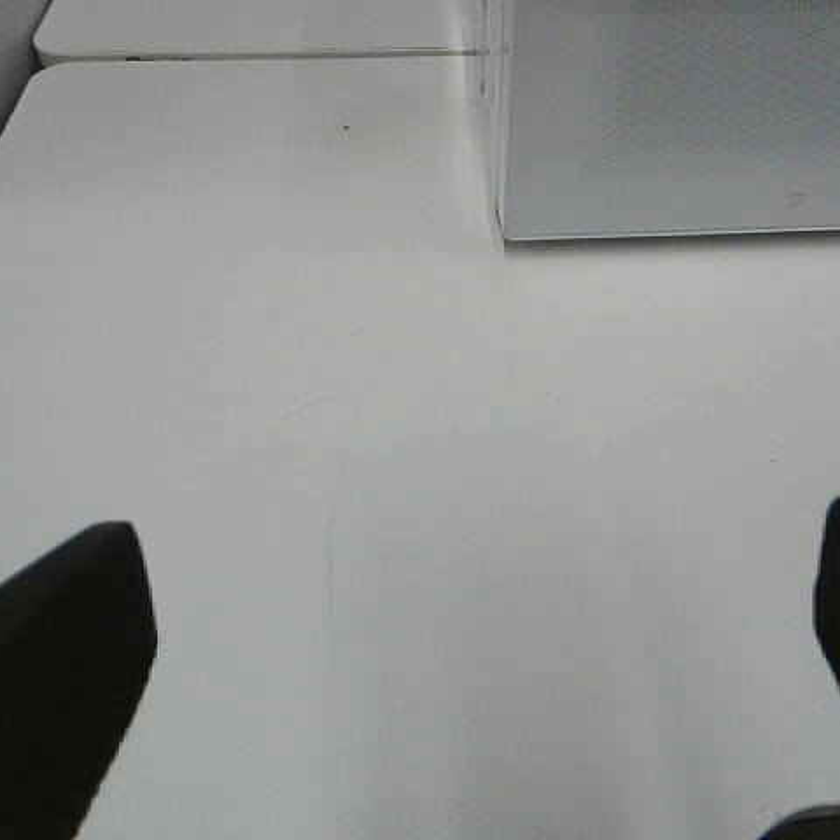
<question>The microwave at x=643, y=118: how far in front of the fingers, along the direction the hand points in mm? Format: JSON</question>
<answer>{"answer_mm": 398}</answer>
<question>I need to line up with the microwave. How far sideways in mm? Format: JSON Positive means right.</question>
<answer>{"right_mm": 92}</answer>
<question>vertical distance from gripper axis to the microwave (end-effector frame) in mm? Format: JSON Use signs: + is up.</question>
<answer>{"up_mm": 39}</answer>
